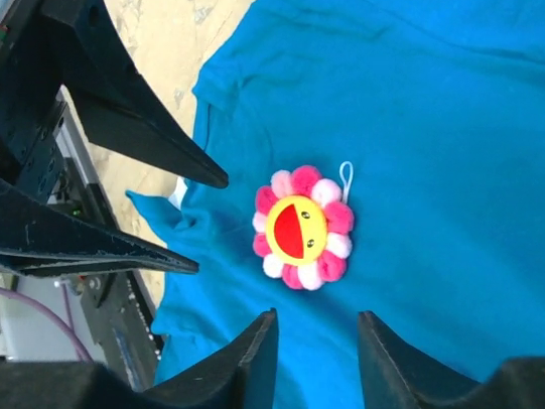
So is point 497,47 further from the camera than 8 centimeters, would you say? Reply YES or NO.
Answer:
YES.
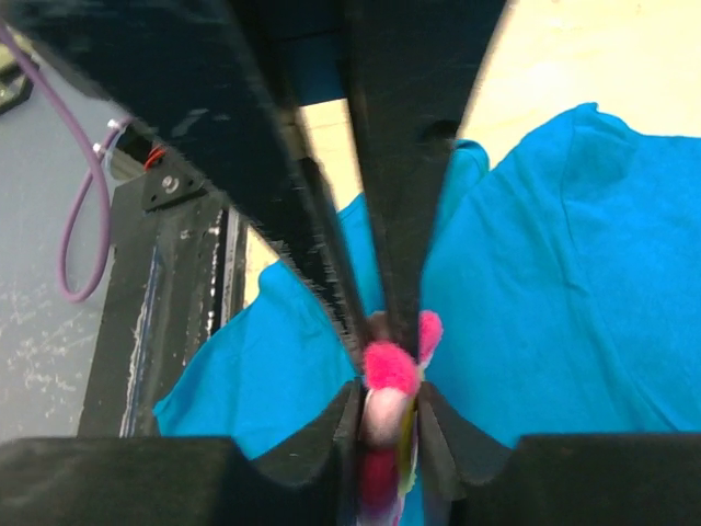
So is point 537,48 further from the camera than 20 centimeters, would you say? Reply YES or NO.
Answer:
YES.
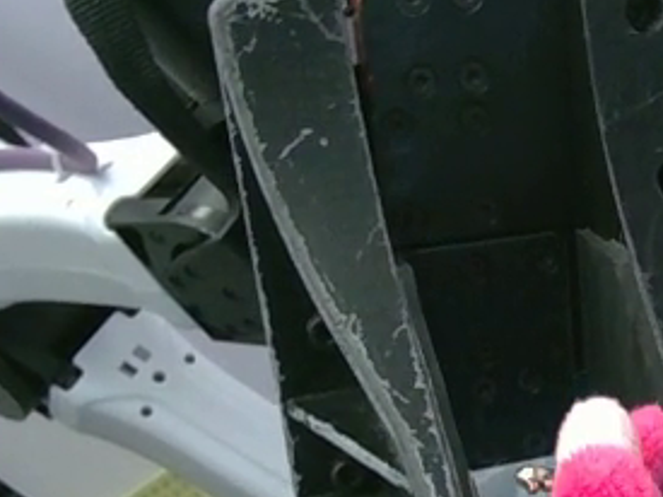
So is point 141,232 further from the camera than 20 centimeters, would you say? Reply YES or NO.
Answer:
YES.
